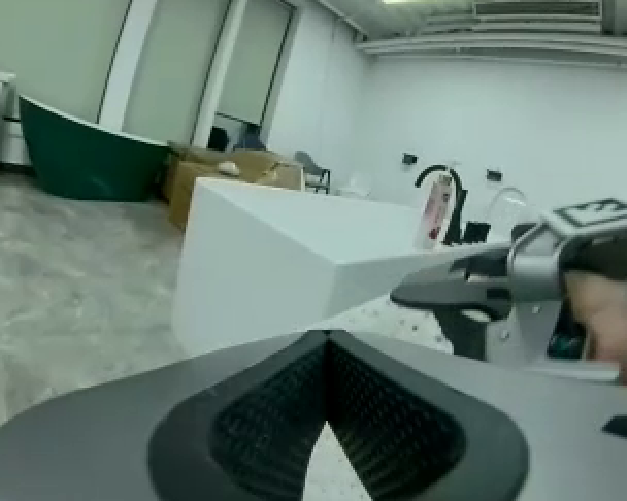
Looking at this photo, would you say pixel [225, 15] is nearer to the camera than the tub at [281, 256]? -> no
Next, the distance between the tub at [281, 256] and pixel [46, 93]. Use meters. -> Just about 3.15m.
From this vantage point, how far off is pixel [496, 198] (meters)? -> 3.13m or so.
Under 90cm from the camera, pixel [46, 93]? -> no
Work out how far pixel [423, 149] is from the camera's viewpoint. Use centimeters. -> That's 392cm.
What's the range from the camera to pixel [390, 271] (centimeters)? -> 72cm from the camera.
